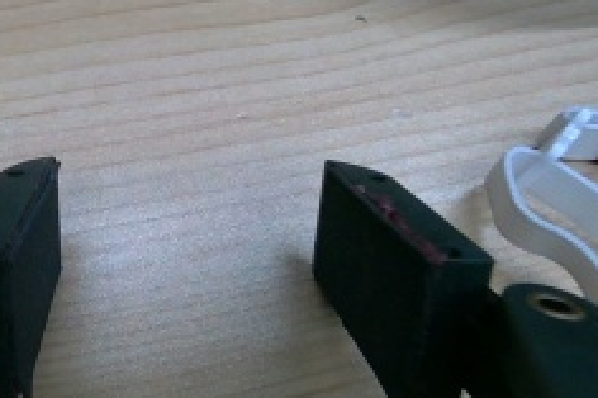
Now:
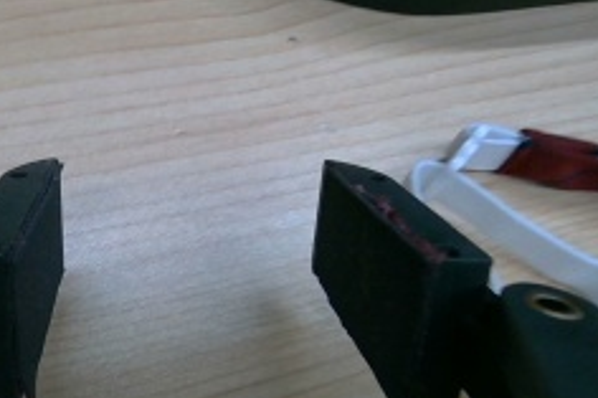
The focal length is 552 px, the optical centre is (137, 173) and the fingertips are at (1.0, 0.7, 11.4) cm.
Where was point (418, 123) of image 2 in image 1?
[503, 108]
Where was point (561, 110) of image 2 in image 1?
out of view
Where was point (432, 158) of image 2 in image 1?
[523, 145]
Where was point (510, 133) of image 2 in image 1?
out of view
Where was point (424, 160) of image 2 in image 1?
[516, 148]
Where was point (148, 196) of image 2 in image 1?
[208, 184]
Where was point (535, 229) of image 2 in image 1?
out of view
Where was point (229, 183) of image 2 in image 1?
[295, 171]
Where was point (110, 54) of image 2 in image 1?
[165, 34]
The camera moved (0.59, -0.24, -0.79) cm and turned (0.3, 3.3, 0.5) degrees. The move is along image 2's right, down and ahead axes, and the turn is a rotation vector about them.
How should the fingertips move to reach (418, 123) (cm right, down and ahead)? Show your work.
Same point in image 1: (503, 108)
Lens distortion: small
Corrected for the turn = (503, 108) rotated by (-0.3, -3.3, -0.5) degrees = (458, 110)
Shift in x = 458 - 418 = 40 px
Pixels from centre = 458 - 137 = 321 px
Depth = (focal length * move right - pixels from centre * move ahead) / shift = (552 * 0.59 - 321 * (-0.79)) / 40 = (325.68 - (-253.59)) / 40 = 579.27 / 40 = 14.5 cm
Right of the camera = (x - centre x) * depth / focal length = (418 - 137) * 14.5 / 552 = 7.4 cm
Down from the camera = (y - centre y) * depth / focal length = (123 - 173) * 14.5 / 552 = -1.3 cm
From the fingertips = (right, down, depth) - fingertips = (7.4, -1.3, 14.5) - (1.0, 0.7, 11.4) = (6.4, -2.0, 3.1) cm
Would the fingertips close on that exact spot? no
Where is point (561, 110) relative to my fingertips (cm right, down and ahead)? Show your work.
Same point in image 1: out of view, so can't triangulate
Depth ≈ 14.6 cm
Right of the camera = (x - centre x) * depth / focal length = (561 - 137) * 14.6 / 552 = 11.2 cm
Down from the camera = (y - centre y) * depth / focal length = (110 - 173) * 14.6 / 552 = -1.7 cm
From the fingertips = (right, down, depth) - fingertips = (11.2, -1.7, 14.6) - (1.0, 0.7, 11.4) = (10.2, -2.4, 3.2) cm
Would the fingertips close on that exact spot? no
